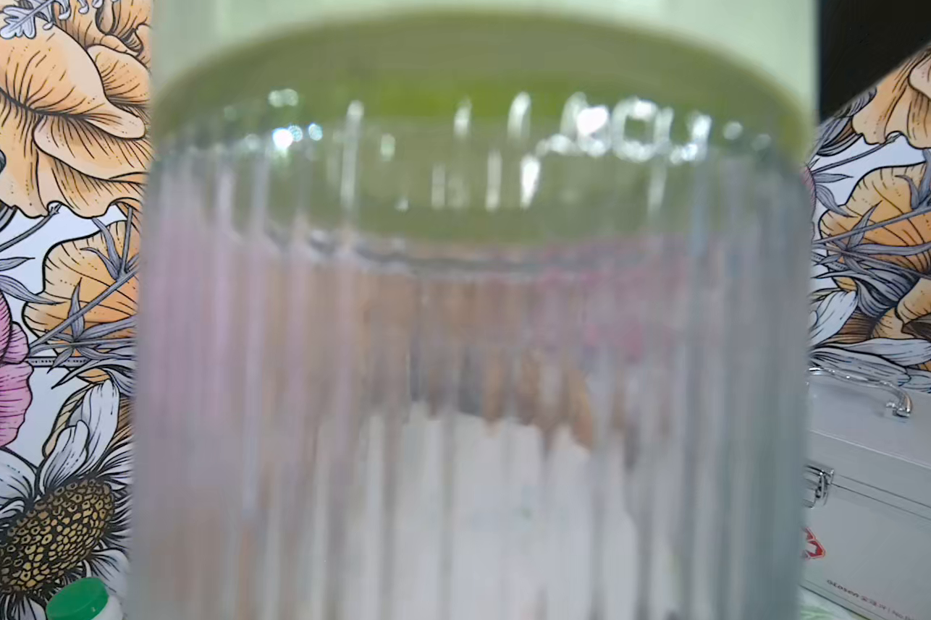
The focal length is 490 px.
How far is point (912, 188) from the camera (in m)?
0.502
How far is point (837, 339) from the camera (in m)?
0.576
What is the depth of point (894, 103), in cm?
48.9
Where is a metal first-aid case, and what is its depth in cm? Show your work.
Pixel: (916, 461)
Edges: (871, 617), (927, 394)
Span in pixels = √((927 - 871)² + (617 - 394)²) = 230 px
Physical span ≈ 20.9 cm
Distance from the camera = focal length × physical span / span in pixels = 490 × 20.9 / 230 = 44.5 cm
